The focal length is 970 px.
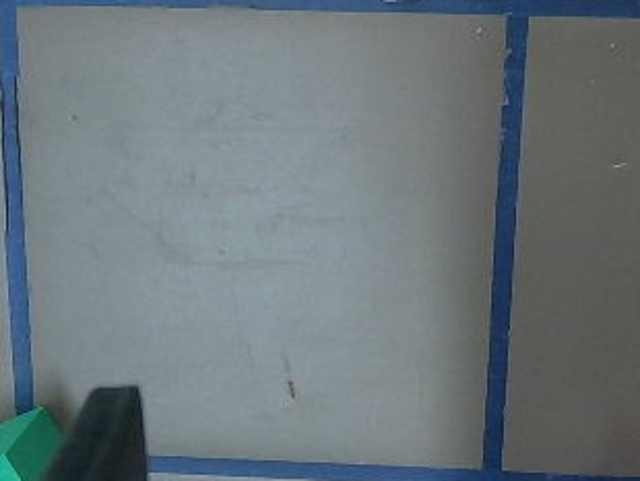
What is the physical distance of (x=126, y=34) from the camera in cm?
45.2

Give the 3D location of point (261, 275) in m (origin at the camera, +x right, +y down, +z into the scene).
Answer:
(-0.029, 0.017, 0.478)

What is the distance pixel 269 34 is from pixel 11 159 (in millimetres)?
141

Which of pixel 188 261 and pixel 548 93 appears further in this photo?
pixel 188 261

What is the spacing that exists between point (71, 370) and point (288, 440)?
11.6 centimetres

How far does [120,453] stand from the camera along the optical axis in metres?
0.133

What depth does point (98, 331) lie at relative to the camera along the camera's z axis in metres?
0.495

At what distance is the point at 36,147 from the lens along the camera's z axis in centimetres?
47.1

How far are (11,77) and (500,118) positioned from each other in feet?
0.764

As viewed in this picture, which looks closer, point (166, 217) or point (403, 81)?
point (403, 81)

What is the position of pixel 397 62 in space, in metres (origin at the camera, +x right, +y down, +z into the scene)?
(0.036, -0.082, 0.443)

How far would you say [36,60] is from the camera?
46.0cm

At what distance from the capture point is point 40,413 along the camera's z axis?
1.651ft

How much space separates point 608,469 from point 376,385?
12.4 centimetres

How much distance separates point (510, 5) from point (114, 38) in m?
0.185

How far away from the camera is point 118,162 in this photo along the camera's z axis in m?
0.469

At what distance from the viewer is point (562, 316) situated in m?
0.469

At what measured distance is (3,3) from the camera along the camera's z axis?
45.3 centimetres

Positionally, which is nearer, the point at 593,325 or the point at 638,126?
the point at 638,126

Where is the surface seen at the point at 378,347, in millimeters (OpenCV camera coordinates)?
(29, 53, 483)

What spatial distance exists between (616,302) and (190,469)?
0.232 metres
